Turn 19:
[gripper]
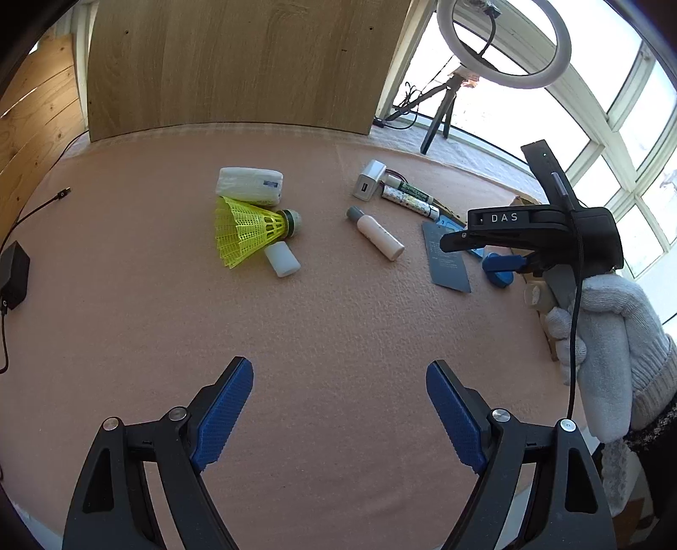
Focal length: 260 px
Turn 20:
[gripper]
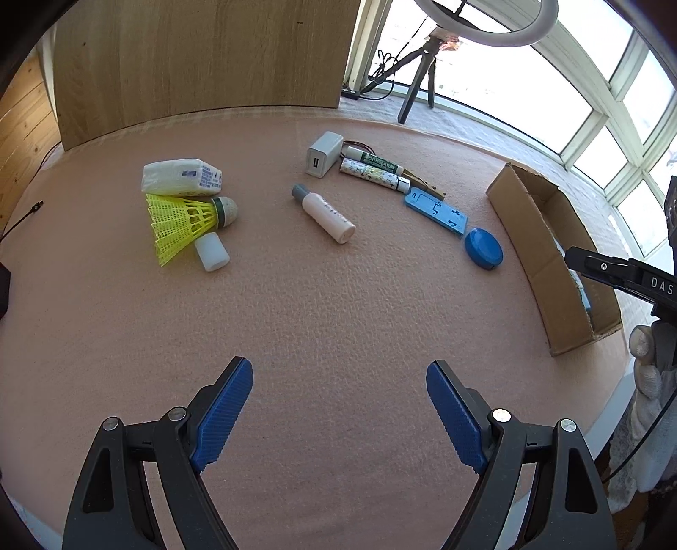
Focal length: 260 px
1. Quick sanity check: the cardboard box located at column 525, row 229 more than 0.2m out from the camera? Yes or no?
Yes.
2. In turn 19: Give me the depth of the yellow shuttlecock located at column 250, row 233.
Around 0.193m.
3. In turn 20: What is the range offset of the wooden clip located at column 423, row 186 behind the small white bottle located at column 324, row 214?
Around 0.065m.
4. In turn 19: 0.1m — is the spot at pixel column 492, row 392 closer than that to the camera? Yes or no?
No.
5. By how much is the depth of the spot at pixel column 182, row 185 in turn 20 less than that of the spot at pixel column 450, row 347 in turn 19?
0.071m.
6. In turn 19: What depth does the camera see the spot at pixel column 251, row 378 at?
Around 0.111m.
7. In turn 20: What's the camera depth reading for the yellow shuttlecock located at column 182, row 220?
Around 0.169m.
